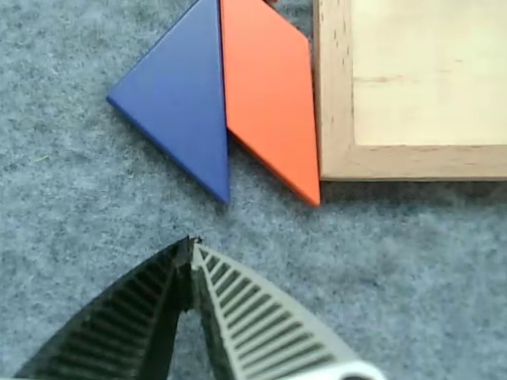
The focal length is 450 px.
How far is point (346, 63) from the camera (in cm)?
13.0
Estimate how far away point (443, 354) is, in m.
0.128
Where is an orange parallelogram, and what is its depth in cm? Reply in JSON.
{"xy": [270, 116], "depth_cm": 12.7}
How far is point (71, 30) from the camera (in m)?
0.139
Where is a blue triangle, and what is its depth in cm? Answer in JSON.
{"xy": [171, 94], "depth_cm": 12.7}
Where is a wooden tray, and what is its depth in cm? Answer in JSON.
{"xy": [425, 29], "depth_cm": 13.4}
